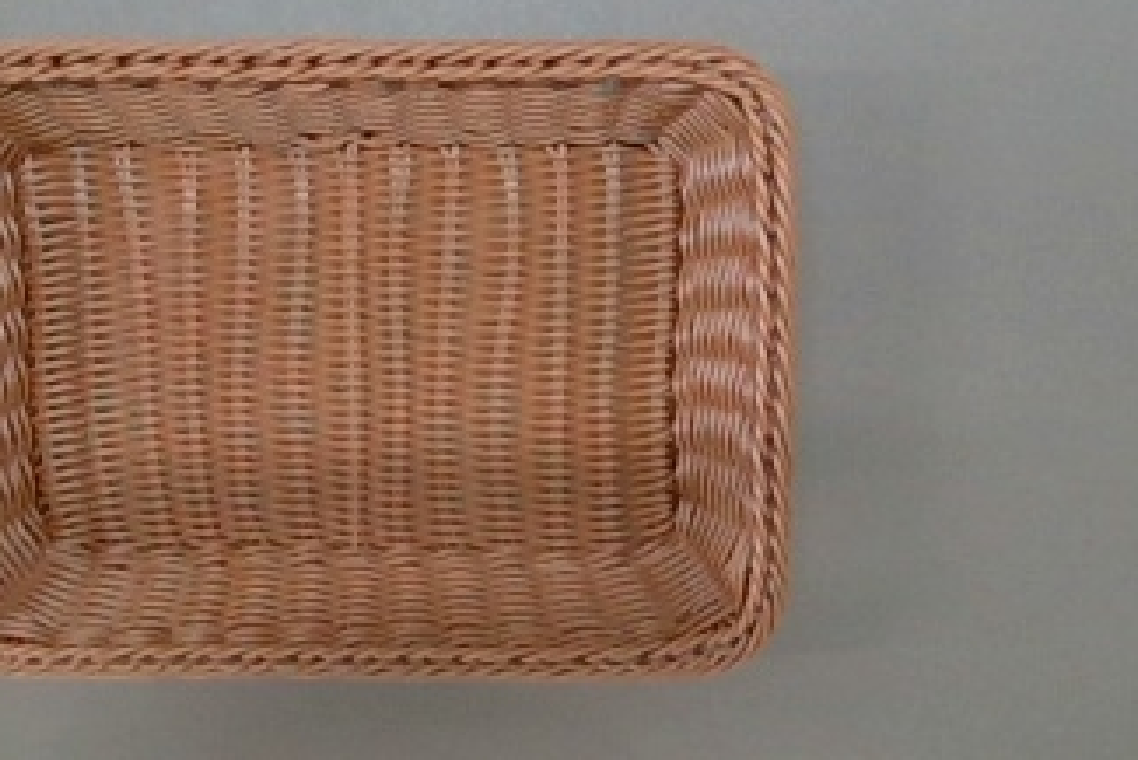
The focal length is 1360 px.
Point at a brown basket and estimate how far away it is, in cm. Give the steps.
Location: (313, 355)
Edge pixels: (334, 43), (334, 674)
Apparent size = 674 - 43 = 631 px
True size ≈ 24.3 cm
Depth = focal length × true size / apparent size = 1360 × 24.3 / 631 = 52.4 cm
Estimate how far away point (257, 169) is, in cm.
56.4
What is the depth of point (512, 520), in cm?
58.4
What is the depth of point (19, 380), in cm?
56.9
